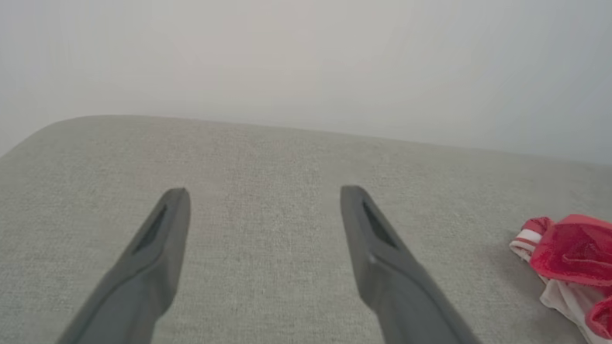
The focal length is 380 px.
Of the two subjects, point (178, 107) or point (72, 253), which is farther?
point (178, 107)

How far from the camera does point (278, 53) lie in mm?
570

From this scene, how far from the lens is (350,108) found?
642 millimetres

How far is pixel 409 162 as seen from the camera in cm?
40.1

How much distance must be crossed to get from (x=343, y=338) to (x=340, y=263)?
55 millimetres

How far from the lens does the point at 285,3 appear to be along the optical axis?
527 mm

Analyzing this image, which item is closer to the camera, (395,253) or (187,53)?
(395,253)

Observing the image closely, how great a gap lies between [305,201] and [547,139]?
60.0 cm

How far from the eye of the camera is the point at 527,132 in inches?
28.04

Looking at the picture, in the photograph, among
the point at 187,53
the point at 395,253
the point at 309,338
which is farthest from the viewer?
the point at 187,53

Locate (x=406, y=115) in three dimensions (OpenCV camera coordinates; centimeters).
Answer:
(17.0, -9.7, 66.3)

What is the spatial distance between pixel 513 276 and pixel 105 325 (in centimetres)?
28.9

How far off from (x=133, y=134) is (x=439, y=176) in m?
0.331

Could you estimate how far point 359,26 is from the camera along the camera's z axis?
1.842 ft

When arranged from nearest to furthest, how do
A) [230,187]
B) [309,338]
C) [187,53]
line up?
[309,338] → [230,187] → [187,53]

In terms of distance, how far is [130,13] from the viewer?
19.90 inches

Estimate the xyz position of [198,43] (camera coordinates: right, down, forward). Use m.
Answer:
(-0.161, -0.194, 0.543)

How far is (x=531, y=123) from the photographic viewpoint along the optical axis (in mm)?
703

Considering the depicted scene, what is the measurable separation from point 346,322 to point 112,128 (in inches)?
13.56

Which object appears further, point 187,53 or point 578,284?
point 187,53

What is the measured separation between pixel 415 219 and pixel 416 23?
1.212 feet

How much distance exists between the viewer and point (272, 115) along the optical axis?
24.80 inches

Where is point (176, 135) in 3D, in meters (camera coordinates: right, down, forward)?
(-0.146, -0.041, 0.417)
